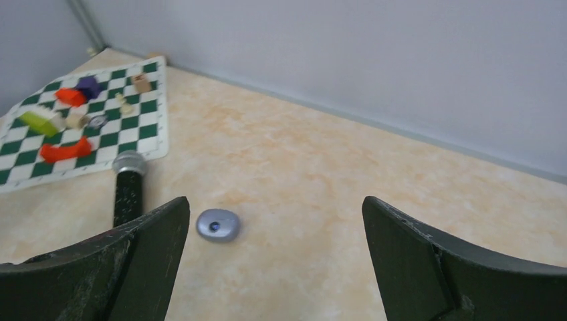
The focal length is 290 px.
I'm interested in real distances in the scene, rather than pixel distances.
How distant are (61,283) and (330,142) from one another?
1.625 feet

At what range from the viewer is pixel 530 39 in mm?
373

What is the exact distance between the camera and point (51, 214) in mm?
459

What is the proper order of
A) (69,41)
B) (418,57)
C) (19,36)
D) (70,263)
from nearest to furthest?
(70,263), (418,57), (19,36), (69,41)

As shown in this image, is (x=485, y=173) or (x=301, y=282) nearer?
(x=301, y=282)

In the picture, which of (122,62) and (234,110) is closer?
(234,110)

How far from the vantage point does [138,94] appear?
25.12 inches

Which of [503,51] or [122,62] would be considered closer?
[503,51]

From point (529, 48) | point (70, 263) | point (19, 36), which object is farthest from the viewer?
point (19, 36)

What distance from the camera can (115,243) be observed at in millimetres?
84

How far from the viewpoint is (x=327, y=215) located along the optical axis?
443mm

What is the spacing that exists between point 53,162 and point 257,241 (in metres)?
0.412

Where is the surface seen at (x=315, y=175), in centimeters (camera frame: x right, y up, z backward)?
(5.4, -2.2, -48.9)

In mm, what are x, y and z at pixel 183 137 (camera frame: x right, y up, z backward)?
(-192, 48, -554)

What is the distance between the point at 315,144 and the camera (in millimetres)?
532

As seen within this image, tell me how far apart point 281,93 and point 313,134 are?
143 millimetres

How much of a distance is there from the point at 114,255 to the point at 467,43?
0.492m

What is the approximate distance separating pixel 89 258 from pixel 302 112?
53.7cm

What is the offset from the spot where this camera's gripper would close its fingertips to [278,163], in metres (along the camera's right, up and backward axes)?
(-0.005, 0.019, -0.359)

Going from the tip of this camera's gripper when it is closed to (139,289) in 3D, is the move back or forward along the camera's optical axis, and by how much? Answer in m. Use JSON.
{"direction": "back", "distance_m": 0.055}

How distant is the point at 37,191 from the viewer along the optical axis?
0.488 metres

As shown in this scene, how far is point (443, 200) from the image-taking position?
0.451m

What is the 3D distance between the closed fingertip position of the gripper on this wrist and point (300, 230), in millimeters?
292

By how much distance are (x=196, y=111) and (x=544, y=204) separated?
629 mm

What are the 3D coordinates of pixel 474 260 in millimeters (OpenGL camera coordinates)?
(47, -24, -70)

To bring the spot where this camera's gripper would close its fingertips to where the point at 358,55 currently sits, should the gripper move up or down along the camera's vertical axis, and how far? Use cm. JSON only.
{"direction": "up", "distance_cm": 20.4}

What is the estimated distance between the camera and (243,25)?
55.6 centimetres
